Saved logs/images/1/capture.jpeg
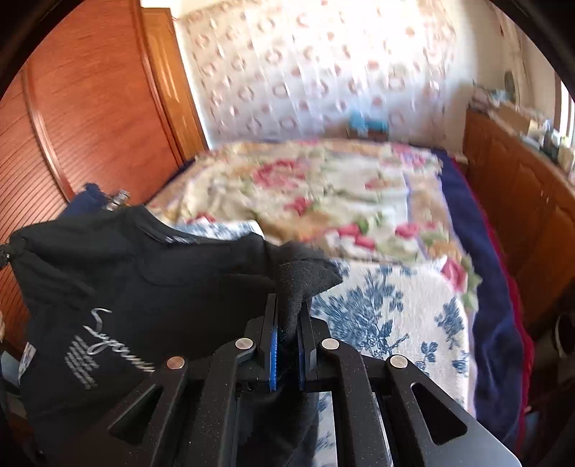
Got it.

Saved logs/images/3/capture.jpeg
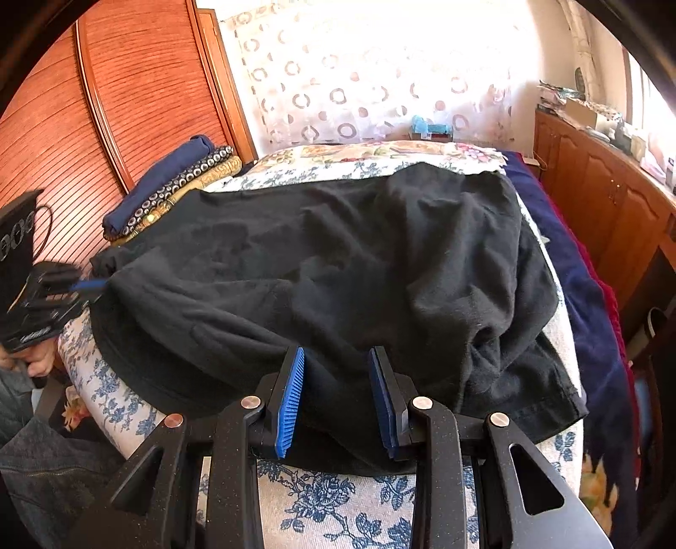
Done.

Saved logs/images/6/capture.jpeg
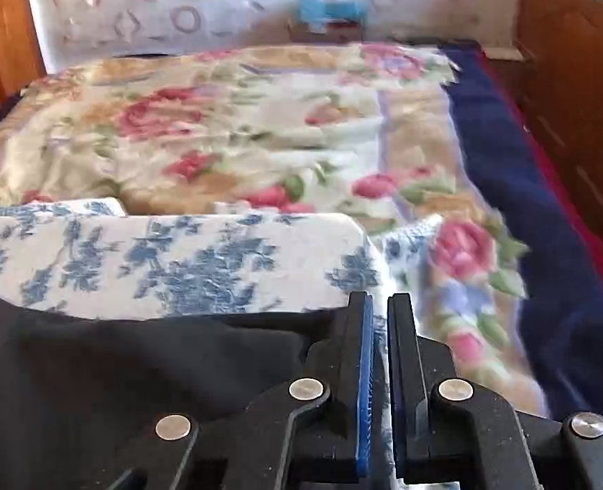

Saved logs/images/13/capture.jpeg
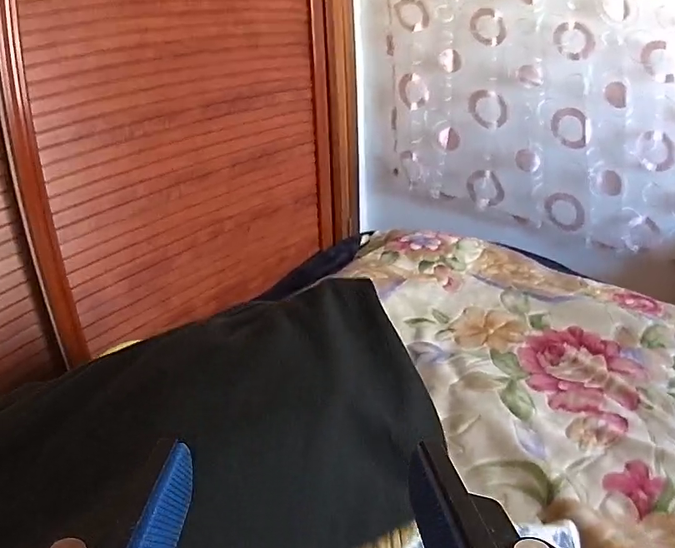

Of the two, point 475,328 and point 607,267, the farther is point 607,267.
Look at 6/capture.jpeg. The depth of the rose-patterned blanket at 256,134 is 88.9 cm.
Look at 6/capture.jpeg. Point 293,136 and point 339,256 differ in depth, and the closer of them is point 339,256.
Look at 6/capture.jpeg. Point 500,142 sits 81.5 cm from the camera.
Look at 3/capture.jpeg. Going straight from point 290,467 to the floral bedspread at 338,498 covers 3.5 cm.
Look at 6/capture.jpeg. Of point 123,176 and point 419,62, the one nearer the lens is point 123,176.
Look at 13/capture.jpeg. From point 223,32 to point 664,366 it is 105.1 cm.
